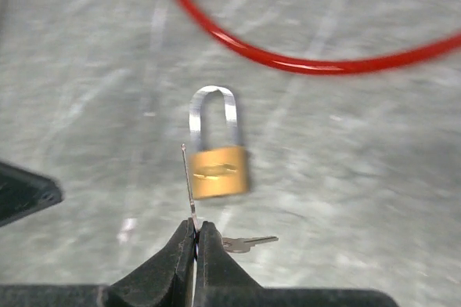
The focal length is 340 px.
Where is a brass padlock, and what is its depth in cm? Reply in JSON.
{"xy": [220, 175], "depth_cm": 31.8}
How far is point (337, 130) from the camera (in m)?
0.294
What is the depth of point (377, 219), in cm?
27.1
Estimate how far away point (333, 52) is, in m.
0.305
